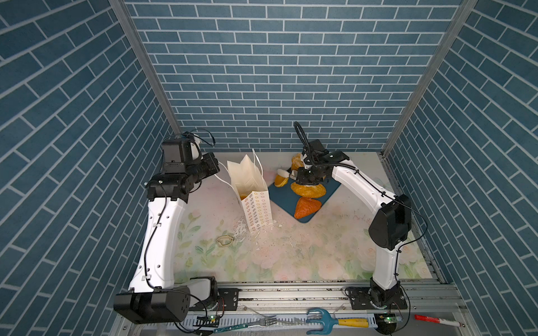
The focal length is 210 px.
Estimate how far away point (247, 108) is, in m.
1.058
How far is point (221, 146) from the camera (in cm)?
125.1
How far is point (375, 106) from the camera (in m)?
1.051
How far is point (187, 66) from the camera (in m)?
0.901
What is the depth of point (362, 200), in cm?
57.6
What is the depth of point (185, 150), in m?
0.522
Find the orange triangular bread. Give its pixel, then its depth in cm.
(305, 207), 95.5 cm
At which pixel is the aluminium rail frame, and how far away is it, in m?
(449, 305), 0.746 m
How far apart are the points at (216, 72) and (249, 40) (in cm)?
20.6
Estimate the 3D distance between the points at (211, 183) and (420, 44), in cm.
113.2
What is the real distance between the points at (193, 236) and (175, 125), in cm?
59.9
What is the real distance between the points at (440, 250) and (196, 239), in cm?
103.4
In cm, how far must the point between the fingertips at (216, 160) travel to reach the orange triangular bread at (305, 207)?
45.7
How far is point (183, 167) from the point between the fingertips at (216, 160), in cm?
22.2
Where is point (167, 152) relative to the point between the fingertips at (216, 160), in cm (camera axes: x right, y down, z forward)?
-4.9, -0.8, -22.8
